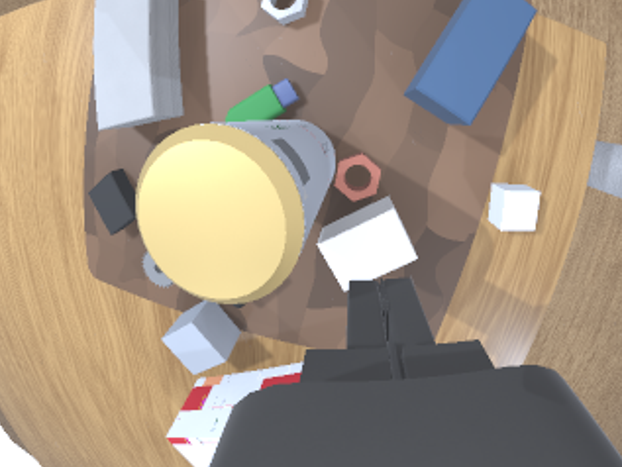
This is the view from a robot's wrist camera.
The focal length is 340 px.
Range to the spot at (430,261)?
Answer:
8.8 in
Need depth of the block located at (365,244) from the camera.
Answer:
7.5 in
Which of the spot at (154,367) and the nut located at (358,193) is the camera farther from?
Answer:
The spot at (154,367)
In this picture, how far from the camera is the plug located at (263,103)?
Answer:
7.6 in
